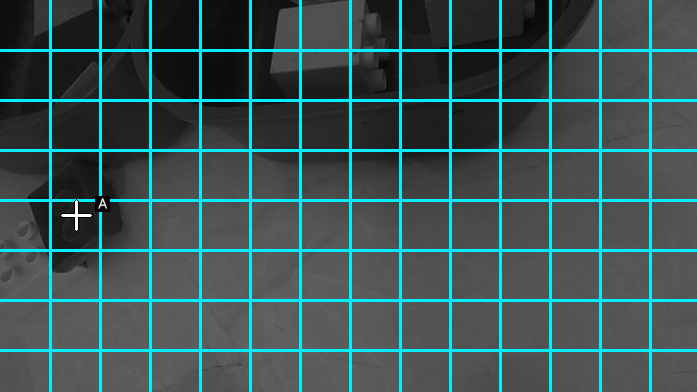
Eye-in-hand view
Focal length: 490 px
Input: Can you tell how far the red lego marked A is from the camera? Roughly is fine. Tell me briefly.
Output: Looks like 0.23m.
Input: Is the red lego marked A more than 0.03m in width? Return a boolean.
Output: true
